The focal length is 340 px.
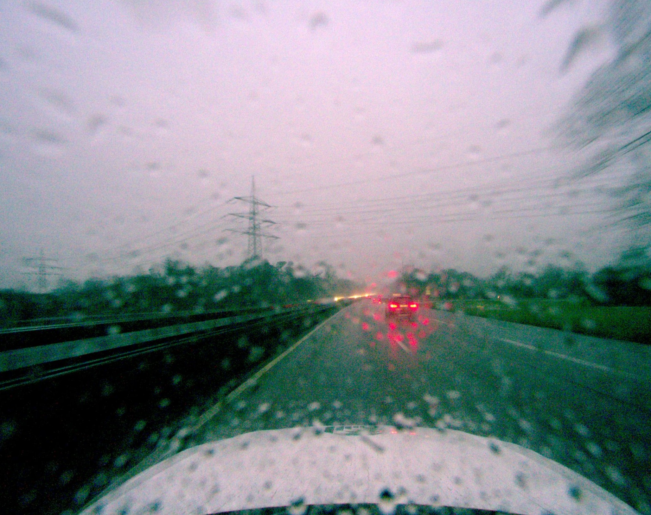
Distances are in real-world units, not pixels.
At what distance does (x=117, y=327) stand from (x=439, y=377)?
213 inches

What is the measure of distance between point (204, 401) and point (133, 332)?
169 cm

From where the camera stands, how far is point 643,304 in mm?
45148

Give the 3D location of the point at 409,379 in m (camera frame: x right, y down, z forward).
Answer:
(1.53, 2.20, 5.95)

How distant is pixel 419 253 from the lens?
51.6m

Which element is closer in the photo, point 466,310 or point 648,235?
point 648,235

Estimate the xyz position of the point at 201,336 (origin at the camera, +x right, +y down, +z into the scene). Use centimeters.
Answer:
(-302, 191, 841)

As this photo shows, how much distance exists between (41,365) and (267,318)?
10.3 metres

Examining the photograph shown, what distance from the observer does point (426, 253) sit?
51187mm

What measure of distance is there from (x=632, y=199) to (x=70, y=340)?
19.1 metres

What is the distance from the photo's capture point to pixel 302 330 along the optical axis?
630 inches

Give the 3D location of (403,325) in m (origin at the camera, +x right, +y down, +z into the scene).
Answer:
(4.94, 4.23, 20.96)

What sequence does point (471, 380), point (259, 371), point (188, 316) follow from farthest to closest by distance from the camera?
point (188, 316)
point (259, 371)
point (471, 380)

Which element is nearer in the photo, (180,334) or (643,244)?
(180,334)

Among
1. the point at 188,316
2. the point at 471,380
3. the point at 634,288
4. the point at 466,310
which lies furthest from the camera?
the point at 634,288

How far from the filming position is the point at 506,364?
718 cm

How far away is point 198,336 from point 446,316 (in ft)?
154

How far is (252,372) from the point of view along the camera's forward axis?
7136 mm

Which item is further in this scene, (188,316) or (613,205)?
(613,205)

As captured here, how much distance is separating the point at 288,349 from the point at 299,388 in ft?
14.6

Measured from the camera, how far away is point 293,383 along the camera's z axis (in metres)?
6.02

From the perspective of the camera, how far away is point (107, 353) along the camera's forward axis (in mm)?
5695

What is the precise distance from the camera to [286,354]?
926 centimetres
